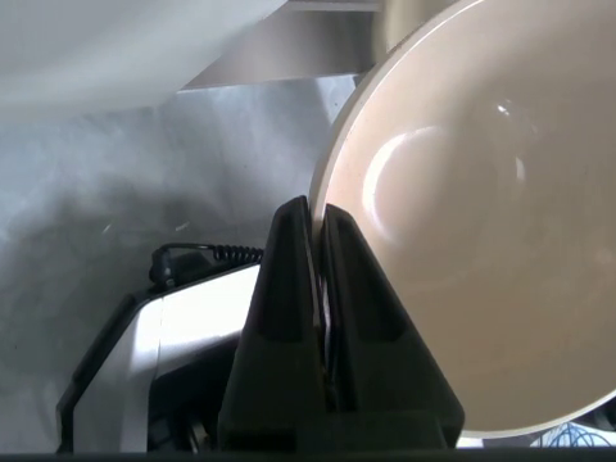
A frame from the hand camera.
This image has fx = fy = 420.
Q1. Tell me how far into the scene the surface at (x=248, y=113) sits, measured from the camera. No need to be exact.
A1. 31 in

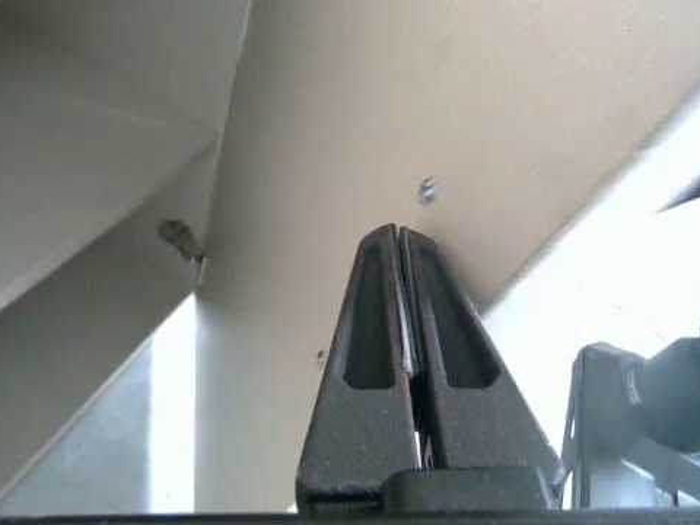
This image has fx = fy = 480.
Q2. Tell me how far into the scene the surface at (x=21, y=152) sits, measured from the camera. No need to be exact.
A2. 16 in

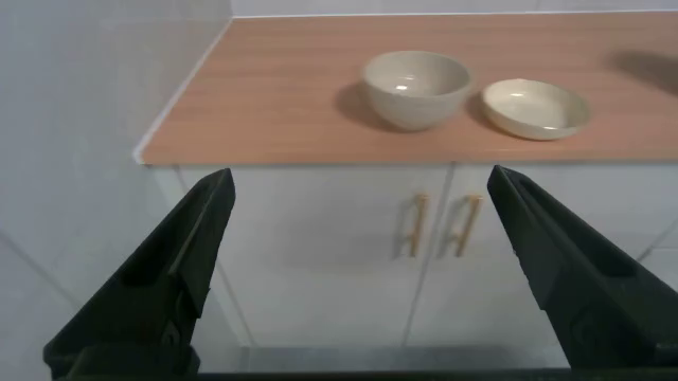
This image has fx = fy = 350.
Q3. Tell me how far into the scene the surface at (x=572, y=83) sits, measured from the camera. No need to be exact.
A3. 23 in

